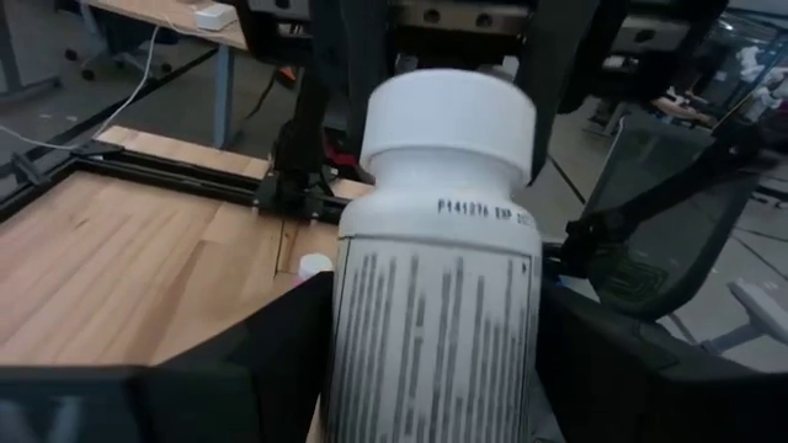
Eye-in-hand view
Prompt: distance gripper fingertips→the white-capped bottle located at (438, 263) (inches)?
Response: 1.3 in

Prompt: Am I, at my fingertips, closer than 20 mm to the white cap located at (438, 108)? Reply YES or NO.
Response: NO

